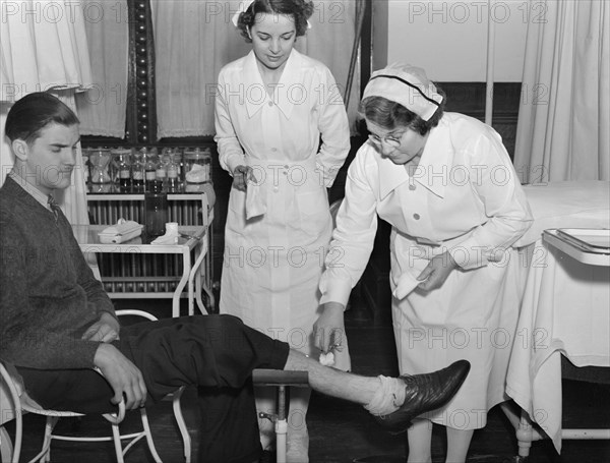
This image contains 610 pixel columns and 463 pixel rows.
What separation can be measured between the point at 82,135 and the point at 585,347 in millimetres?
3115

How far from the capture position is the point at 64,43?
2809 millimetres

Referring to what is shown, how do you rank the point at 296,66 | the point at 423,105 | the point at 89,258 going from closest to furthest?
the point at 423,105
the point at 296,66
the point at 89,258

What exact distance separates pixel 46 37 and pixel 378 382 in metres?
1.59

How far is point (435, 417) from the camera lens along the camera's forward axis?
2.29 m

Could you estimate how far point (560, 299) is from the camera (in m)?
2.38

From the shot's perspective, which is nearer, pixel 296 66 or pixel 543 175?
pixel 296 66

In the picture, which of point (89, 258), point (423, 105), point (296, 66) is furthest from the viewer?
point (89, 258)

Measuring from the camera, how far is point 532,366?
7.82 ft

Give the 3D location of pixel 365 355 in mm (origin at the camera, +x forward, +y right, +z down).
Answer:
(3684, 268, 550)

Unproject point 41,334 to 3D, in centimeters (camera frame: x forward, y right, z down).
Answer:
(203, -64, 25)

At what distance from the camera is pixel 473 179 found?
2.14 m

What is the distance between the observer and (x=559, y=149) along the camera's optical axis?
3607 mm

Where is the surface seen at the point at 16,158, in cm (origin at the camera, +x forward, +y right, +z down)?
(218, -76, -19)

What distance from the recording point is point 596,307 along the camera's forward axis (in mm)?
2377

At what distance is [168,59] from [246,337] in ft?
9.04

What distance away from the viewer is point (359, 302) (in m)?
4.61

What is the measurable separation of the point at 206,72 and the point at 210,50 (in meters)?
0.12

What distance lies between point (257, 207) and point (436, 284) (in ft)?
2.47

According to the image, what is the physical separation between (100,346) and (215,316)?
1.06ft

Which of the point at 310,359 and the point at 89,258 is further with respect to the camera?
the point at 89,258

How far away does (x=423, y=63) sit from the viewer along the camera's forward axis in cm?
381

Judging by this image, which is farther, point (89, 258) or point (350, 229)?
point (89, 258)
